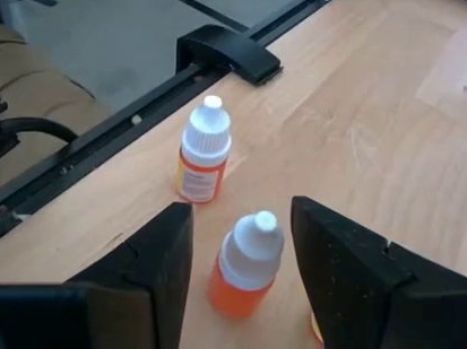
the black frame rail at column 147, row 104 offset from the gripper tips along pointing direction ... 0.090 meters
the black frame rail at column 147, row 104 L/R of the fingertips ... left
